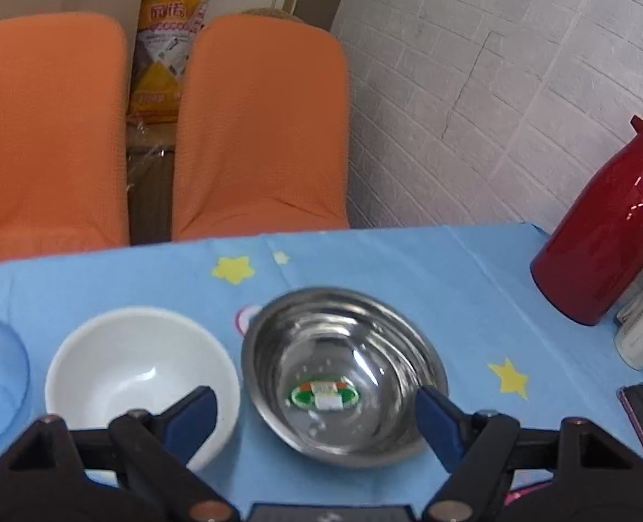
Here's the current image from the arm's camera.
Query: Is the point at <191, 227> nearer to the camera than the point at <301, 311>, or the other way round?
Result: The point at <301, 311>.
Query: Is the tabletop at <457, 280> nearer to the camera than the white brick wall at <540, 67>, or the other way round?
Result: The tabletop.
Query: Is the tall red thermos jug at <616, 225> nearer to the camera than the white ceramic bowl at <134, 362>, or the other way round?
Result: The white ceramic bowl.
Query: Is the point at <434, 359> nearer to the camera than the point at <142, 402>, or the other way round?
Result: The point at <142, 402>.
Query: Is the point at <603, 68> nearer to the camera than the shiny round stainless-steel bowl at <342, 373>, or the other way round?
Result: The shiny round stainless-steel bowl at <342, 373>.
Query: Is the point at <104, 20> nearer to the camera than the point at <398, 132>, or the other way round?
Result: The point at <104, 20>.
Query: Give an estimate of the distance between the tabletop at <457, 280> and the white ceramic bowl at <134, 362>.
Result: Around 35.2 centimetres.
